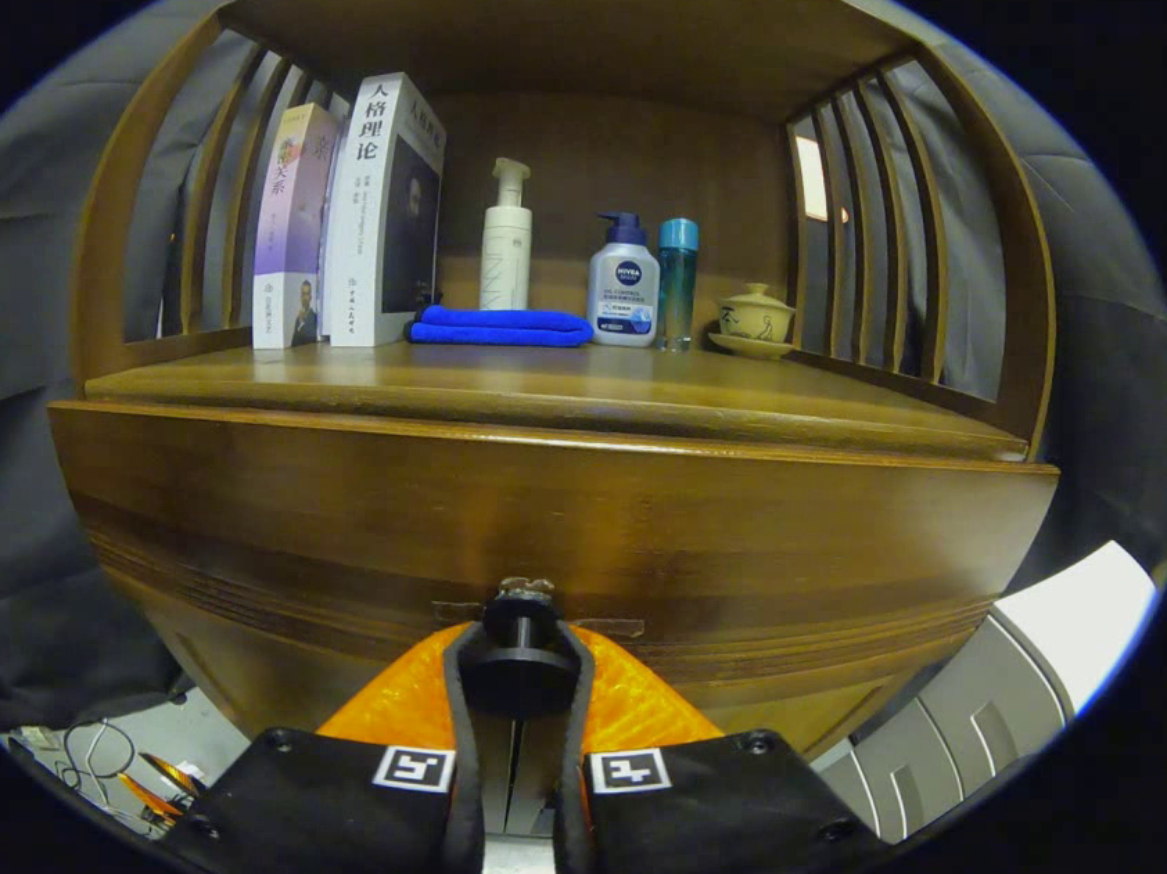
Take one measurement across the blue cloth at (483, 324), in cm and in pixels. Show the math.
Actual span ≈ 13.3 cm
Edges: (413, 323), (591, 328)
Apparent span = √((591 - 413)² + (328 - 323)²) = 178 px
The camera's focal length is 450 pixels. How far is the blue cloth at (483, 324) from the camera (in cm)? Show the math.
Distance from the camera = focal length × actual span / apparent span = 450 × 13.3 / 178 = 33.6 cm
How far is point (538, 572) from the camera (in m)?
0.161
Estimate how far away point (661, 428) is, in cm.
15.2
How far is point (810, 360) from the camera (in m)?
0.394
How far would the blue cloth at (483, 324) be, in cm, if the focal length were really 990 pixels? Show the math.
Distance from the camera = focal length × actual span / apparent span = 990 × 13.3 / 178 = 74.0 cm
